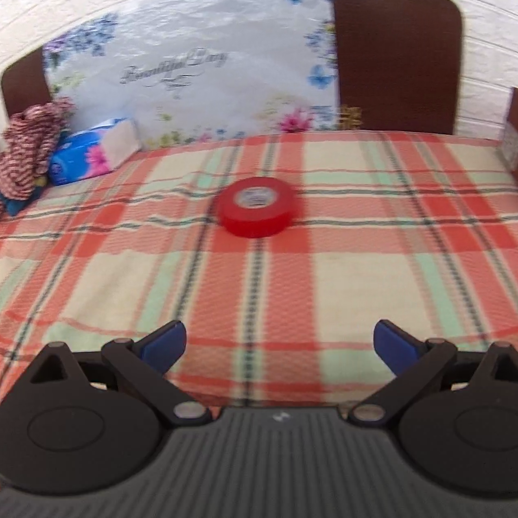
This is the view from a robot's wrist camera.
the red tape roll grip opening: 7.2 cm.
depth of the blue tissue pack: 36.2 cm.
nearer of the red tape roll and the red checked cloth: The red tape roll.
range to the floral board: 37.8 cm.
